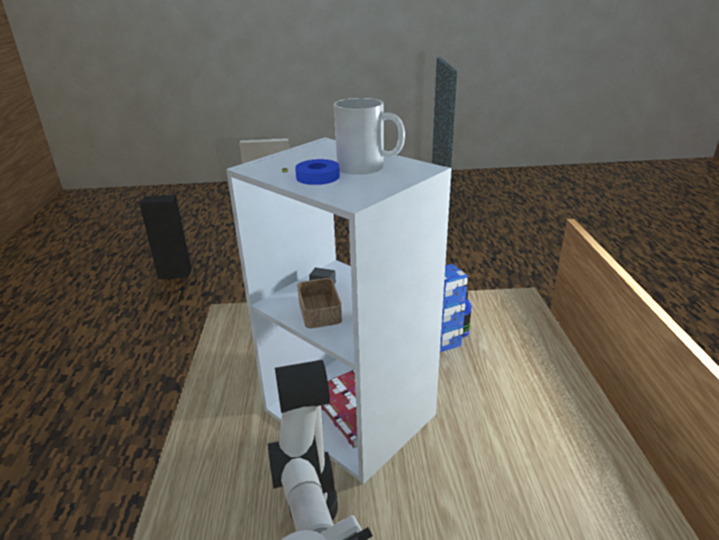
[request] Using depth, how far is the tray at pixel (x=319, y=299) from the mug at pixel (x=363, y=135)?
[reply] Roughly 35.4 cm.
[request] Between the tray at pixel (x=319, y=299) and the surface at (x=457, y=323), which is at greater depth?
[reply] That's the surface at (x=457, y=323).
[request] How far off is the mug at pixel (x=363, y=135) from whoever took this picture?
[reply] Its depth is about 84.7 cm.
[request] camera to the surface at (x=99, y=463) longer than camera to the surface at (x=398, y=187)? Yes or no?
[reply] yes
[request] Can you estimate how far the surface at (x=324, y=409) is from the surface at (x=262, y=357)?
[reply] 17.9 cm
